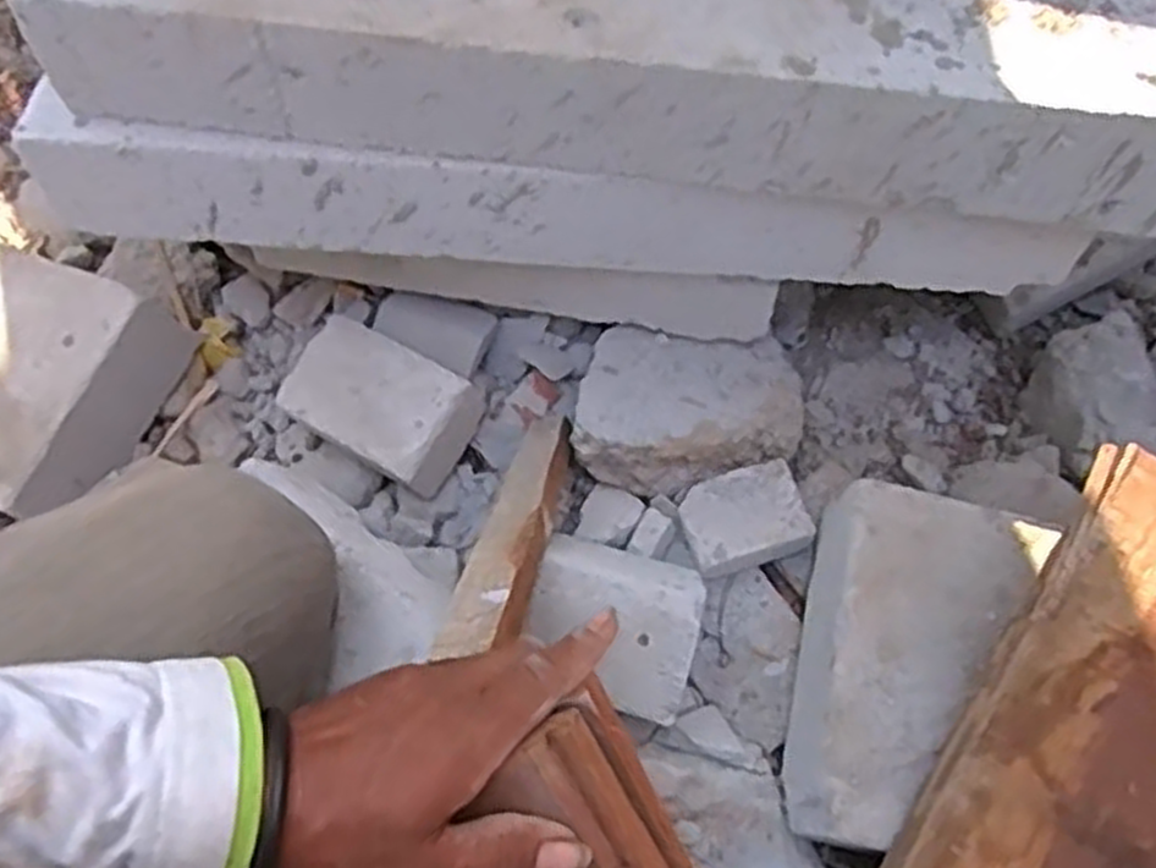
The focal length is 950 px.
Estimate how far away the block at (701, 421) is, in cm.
65.1
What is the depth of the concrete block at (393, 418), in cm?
64.0
